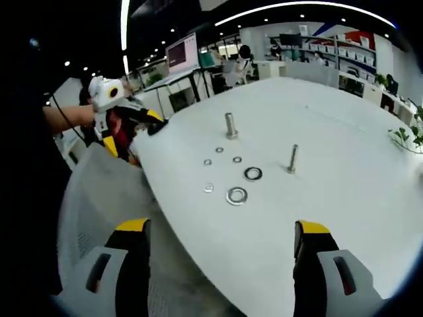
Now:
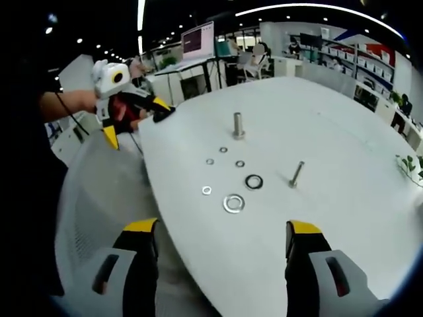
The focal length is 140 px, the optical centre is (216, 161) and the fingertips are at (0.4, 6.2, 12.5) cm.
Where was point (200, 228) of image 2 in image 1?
[206, 224]
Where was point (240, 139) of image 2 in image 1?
[234, 138]
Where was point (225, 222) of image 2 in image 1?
[230, 215]
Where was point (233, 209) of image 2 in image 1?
[236, 202]
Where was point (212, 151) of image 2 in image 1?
[208, 152]
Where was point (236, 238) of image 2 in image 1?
[243, 229]
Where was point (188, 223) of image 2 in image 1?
[193, 221]
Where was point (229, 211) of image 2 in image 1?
[232, 204]
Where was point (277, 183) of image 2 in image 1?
[275, 171]
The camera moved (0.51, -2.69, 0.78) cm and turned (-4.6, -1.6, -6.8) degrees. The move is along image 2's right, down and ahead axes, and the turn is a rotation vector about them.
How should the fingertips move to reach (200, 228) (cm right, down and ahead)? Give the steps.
In image 1: (206, 224)
Lens distortion: too large to triangulate
Depth ≈ 20.7 cm
Right of the camera ≈ -2.6 cm
Down from the camera ≈ 10.7 cm
Offset = (right, down, depth) − fingertips = (-2.6, 10.7, 20.7) − (0.4, 6.2, 12.5) = (-3.0, 4.5, 8.2) cm
Between the fingers? no
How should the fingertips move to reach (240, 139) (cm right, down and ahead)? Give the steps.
In image 1: (234, 138)
Lens distortion: small
With the camera's turn undone = (234, 138) rotated by (4.6, 1.6, 6.8) degrees = (242, 129)
Parallax in y = 129 − 139 = -10 px
Pixels from centre = 129 − 161 = -32 px
Depth = (focal length × move down − pixels from centre × move ahead) ÷ parallax = (140 × (-2.69) − (-32) × 0.78) ÷ (-10) = (-376.6 − (-24.96)) ÷ (-10) = -351.64 ÷ (-10) = 35.2 cm
Right of the camera ≈ 6.2 cm
Down from the camera ≈ -5.8 cm
Offset = (right, down, depth) − fingertips = (6.2, -5.8, 35.2) − (0.4, 6.2, 12.5) = (5.8, -12.0, 22.7) cm
Between the fingers? no
